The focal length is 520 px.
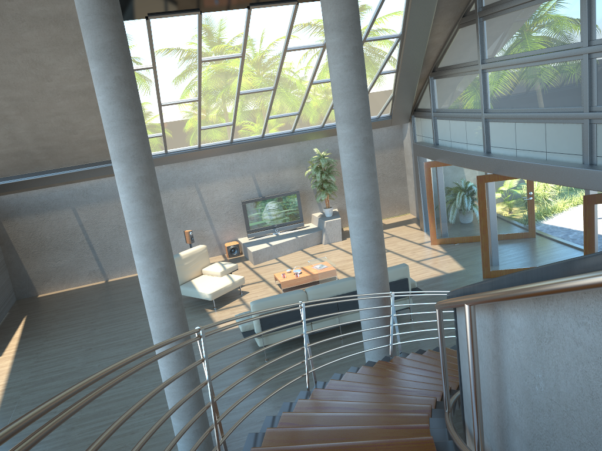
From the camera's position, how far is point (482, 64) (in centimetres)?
942

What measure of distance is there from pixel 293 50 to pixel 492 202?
14.9 ft

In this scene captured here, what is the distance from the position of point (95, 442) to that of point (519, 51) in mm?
8931

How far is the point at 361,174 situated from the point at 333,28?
1507mm

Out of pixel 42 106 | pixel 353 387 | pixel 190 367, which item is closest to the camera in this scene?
pixel 190 367

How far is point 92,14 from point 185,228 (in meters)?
9.36

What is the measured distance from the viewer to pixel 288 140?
1294cm

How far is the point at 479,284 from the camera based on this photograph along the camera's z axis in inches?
79.2

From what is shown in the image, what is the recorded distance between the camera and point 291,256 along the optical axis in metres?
13.0

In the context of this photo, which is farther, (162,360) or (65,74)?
(65,74)

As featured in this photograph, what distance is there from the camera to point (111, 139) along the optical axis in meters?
4.85

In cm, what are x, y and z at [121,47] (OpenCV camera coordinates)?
(-162, -161, 471)

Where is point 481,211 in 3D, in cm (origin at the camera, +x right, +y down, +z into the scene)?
(330, -26, 954)

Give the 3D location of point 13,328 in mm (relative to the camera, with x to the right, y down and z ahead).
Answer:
(-6015, 2157, 10898)

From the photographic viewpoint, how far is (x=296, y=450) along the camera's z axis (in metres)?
2.74

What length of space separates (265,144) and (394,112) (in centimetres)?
334

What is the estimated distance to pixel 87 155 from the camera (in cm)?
1118

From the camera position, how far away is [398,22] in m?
9.44

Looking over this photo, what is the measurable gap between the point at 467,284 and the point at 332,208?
5019mm

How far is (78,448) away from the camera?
6.46 m

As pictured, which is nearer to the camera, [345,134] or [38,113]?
[345,134]

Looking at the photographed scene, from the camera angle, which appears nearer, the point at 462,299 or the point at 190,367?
the point at 462,299

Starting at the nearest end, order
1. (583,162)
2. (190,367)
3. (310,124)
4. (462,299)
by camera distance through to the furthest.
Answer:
(462,299) < (190,367) < (583,162) < (310,124)
